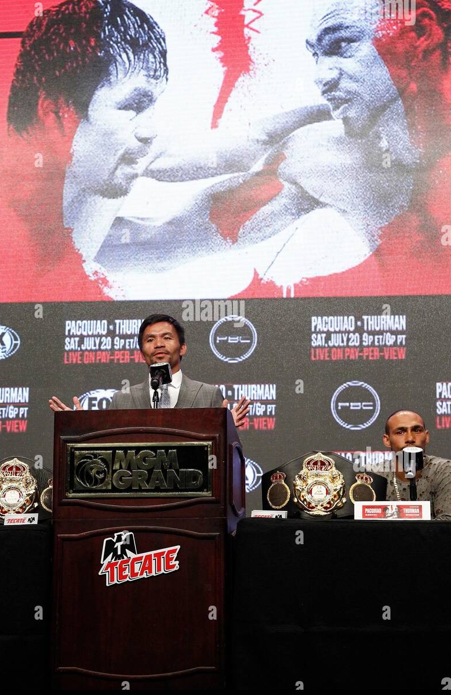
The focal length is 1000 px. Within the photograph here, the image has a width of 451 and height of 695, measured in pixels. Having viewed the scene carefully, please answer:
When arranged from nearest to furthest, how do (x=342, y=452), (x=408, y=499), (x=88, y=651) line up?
(x=88, y=651), (x=408, y=499), (x=342, y=452)

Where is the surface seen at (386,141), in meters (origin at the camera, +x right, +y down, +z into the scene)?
(0.83, -1.05, 5.13)

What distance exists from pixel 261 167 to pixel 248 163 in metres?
0.07

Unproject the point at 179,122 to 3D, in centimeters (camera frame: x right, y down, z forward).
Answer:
(-24, -118, 526)

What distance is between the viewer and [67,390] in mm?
5098

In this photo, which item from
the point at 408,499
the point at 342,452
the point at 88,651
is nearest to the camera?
the point at 88,651

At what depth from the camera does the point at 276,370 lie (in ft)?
16.5

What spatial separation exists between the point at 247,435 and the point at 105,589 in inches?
86.3

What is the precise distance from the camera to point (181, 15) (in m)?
5.33

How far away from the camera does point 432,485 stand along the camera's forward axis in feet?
12.4

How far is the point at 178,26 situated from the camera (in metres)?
5.33

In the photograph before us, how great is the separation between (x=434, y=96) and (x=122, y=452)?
3.07m

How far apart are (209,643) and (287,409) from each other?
2246mm

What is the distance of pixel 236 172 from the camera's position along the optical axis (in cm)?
518

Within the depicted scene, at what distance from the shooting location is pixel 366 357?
16.3 ft

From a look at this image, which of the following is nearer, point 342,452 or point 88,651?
point 88,651

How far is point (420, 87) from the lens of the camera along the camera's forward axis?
16.9ft

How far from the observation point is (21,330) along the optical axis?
5.16 metres

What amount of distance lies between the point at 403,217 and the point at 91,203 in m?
1.62

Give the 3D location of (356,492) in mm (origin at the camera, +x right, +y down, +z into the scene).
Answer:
(431, 477, 3307)

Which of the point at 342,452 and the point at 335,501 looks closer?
the point at 335,501

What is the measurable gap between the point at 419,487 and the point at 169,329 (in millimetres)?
1141
